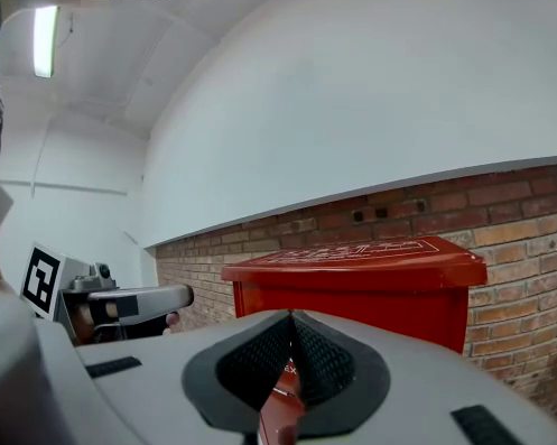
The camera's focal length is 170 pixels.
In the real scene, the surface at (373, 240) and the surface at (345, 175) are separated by 23 centimetres, point to point.
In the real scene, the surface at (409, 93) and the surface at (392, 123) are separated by 11 centimetres, point to point.
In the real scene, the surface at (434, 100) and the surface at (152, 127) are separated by 310 centimetres, point to point.
